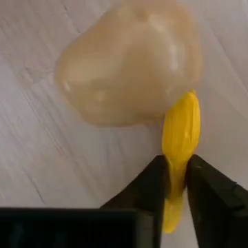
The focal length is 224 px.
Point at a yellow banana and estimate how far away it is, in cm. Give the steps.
Position in the image: (180, 134)
Endpoints: (174, 229), (184, 95)
Apparent size = √((184 − 174)² + (229 − 95)²) = 134 px
Real size ≈ 6.1 cm
Depth = focal length × real size ÷ apparent size = 224 × 6.1 ÷ 134 = 10.2 cm
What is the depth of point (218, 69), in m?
0.105
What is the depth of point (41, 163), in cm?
10.3
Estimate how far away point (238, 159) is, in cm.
10.7
